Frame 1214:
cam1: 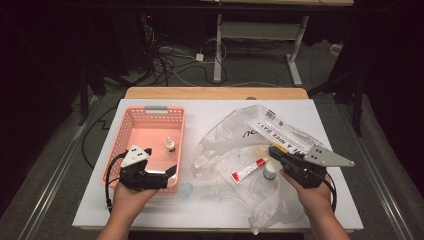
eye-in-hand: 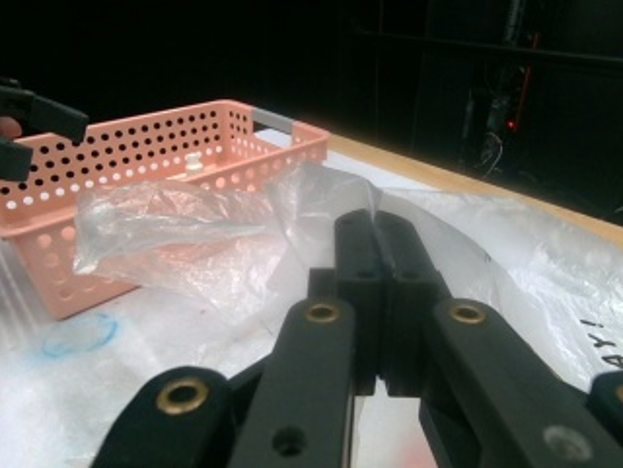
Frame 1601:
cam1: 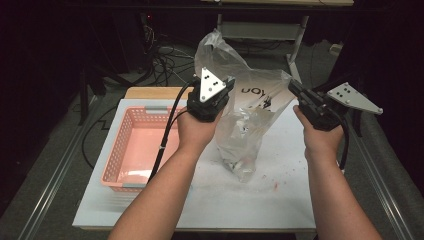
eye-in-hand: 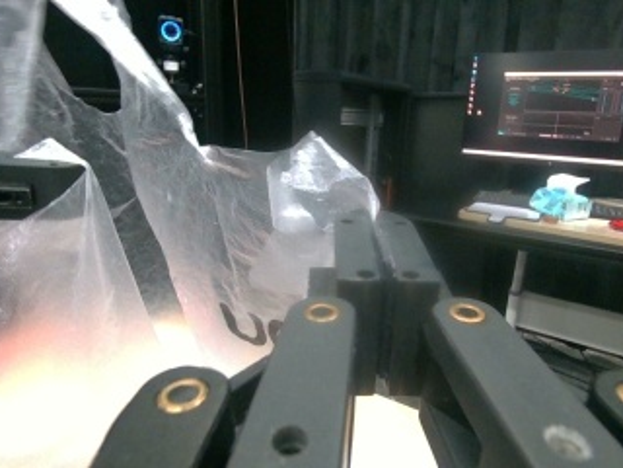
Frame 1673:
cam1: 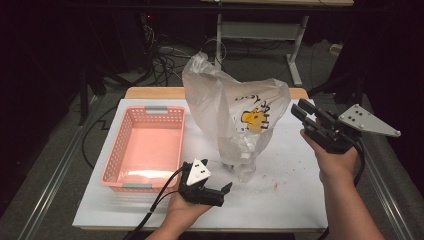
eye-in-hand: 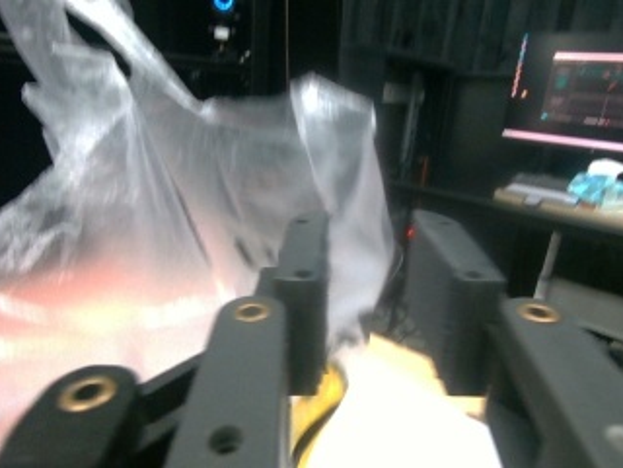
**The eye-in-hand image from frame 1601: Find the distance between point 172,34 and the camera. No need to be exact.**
1.4 metres

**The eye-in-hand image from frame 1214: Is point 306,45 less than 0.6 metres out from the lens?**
no

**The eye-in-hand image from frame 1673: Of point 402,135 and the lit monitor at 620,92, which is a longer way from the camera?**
point 402,135

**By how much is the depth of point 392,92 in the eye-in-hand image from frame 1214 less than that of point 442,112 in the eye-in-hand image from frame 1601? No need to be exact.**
0.3 metres

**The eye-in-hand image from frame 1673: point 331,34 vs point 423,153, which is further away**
point 423,153

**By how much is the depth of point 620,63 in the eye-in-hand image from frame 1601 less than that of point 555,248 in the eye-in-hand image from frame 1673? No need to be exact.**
0.3 metres

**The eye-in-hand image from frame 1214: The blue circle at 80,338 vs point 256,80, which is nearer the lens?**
the blue circle at 80,338

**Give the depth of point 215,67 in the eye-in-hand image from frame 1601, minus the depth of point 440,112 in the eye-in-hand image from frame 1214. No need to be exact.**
-0.3 metres

